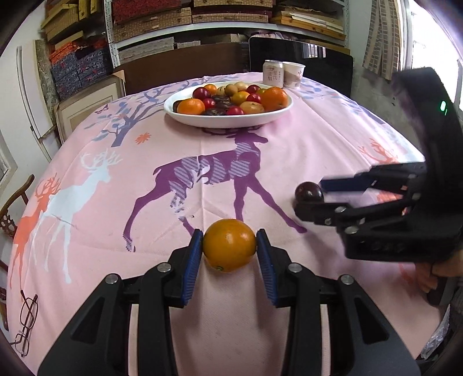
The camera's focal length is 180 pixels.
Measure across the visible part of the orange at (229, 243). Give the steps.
Real span: about 3.6 cm
Opposite edges: (229, 218), (229, 272)
Apparent span = 272 - 218 = 54 px
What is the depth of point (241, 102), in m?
0.305
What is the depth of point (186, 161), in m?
0.229
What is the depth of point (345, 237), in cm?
8.2
